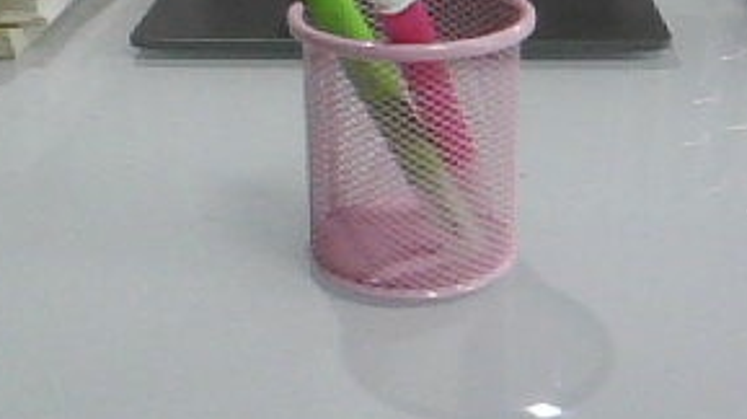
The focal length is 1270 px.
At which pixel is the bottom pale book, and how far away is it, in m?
(3, 42), 0.706 m
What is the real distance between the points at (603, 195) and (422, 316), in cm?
13.0
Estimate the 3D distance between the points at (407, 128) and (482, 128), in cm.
2.8
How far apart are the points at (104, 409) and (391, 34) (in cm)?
15.3
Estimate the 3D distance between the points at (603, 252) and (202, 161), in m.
0.20
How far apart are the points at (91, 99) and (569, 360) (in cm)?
33.5
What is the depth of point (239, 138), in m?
0.61
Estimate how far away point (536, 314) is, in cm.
46.1
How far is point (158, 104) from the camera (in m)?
0.66
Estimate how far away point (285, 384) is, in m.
0.42
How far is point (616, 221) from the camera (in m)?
0.53
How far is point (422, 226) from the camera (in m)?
0.45
